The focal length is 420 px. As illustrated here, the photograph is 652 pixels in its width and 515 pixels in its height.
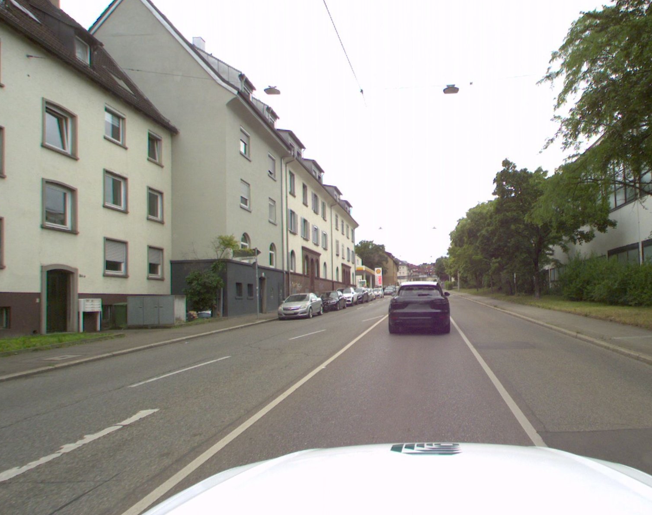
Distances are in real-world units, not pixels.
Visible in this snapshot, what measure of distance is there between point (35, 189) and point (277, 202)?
52.8ft

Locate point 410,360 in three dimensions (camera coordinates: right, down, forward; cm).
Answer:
(172, 206, 824)

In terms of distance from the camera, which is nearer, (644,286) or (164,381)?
(164,381)

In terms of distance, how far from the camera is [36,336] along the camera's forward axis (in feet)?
52.6

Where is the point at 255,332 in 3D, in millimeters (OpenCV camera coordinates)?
(-2496, 2849, 16879)

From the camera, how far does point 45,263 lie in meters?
17.6

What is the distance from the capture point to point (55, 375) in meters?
9.91

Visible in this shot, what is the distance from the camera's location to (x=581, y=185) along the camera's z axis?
15.7 meters

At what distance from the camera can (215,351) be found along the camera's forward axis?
11.9 m

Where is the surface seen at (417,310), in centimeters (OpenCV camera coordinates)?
(276, 155, 1215)

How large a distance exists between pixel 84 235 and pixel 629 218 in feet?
90.7

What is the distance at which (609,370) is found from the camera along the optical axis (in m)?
6.34

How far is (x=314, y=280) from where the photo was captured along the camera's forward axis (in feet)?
133

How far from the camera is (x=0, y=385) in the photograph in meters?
9.27

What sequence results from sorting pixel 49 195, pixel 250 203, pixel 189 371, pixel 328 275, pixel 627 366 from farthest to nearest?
pixel 328 275, pixel 250 203, pixel 49 195, pixel 189 371, pixel 627 366

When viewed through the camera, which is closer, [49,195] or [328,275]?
[49,195]

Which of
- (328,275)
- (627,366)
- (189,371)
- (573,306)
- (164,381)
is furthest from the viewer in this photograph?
(328,275)

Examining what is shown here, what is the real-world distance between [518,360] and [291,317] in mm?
16153

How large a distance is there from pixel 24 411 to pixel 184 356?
169 inches

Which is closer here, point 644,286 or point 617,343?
point 617,343

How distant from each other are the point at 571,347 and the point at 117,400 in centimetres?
894

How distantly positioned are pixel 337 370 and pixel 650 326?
9.14 metres

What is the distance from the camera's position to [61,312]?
18340mm
